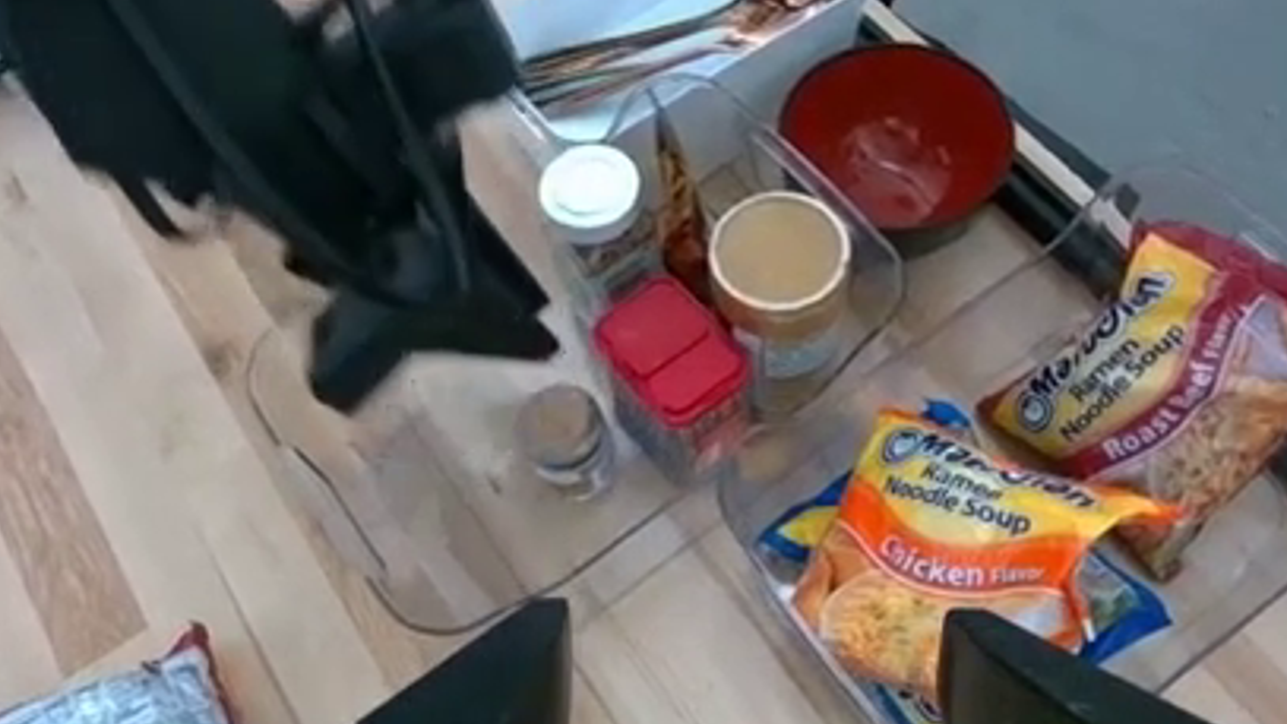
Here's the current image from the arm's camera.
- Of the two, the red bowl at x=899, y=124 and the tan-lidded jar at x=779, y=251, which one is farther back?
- the red bowl
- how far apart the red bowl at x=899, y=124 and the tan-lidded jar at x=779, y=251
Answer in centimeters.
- 15.5 cm
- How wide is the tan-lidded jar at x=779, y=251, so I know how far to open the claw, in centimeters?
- 5.3 cm
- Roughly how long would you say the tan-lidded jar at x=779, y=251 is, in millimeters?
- 81 mm
